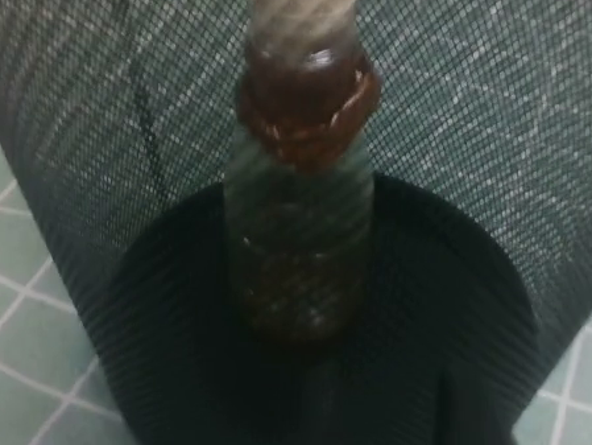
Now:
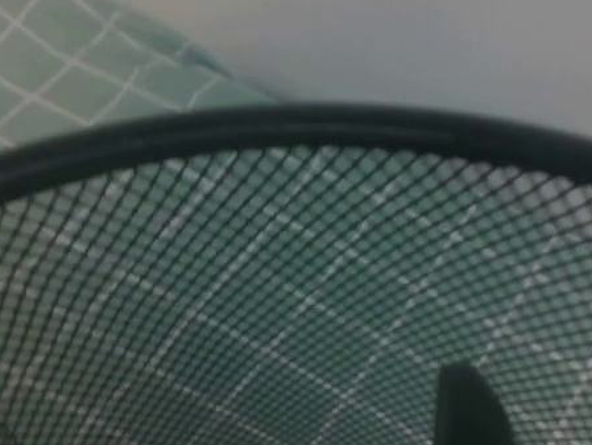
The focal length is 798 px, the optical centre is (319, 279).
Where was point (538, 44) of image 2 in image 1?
out of view
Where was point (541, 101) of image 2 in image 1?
out of view
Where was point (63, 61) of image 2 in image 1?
out of view
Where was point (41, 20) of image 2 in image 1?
out of view
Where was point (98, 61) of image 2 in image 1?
out of view
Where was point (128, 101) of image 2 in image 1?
out of view
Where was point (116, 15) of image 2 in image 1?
out of view
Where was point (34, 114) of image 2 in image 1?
out of view
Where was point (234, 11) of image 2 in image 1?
out of view
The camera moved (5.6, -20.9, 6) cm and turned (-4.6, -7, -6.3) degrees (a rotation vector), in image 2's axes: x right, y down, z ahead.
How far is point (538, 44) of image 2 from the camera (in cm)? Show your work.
In image 1: out of view, so can't triangulate
Depth by eye ≈ 34.5 cm
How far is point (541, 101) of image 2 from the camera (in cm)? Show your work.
In image 1: out of view, so can't triangulate
Depth by eye ≈ 36.4 cm
